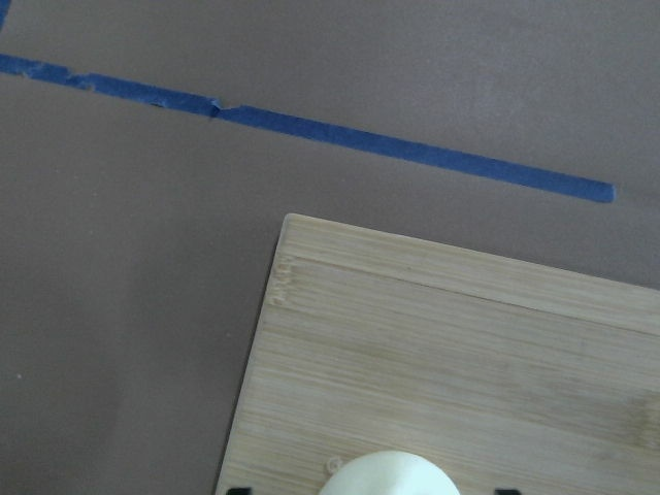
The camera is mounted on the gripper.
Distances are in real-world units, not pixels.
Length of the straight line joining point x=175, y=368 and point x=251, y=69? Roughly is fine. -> 6 in
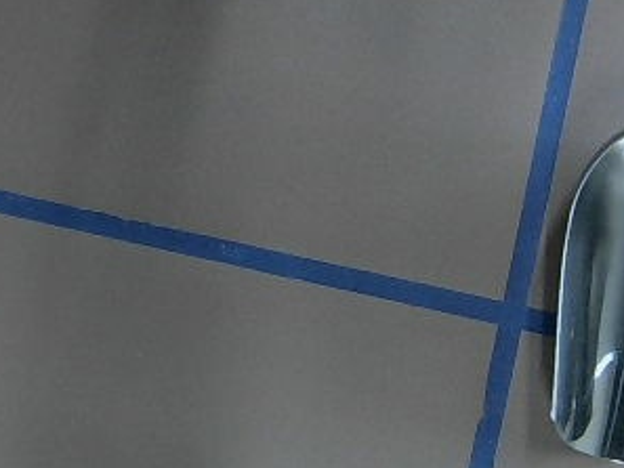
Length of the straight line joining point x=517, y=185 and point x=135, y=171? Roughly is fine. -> 6 in
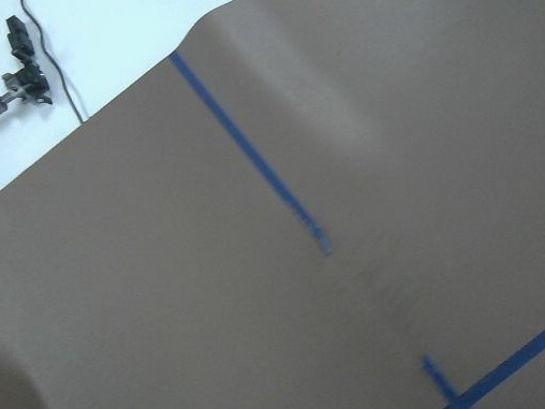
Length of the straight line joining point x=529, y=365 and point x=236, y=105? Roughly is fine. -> 12 in
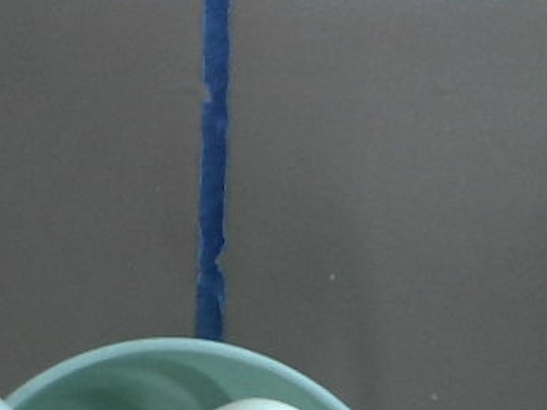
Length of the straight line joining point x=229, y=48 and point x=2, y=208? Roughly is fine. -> 4 in
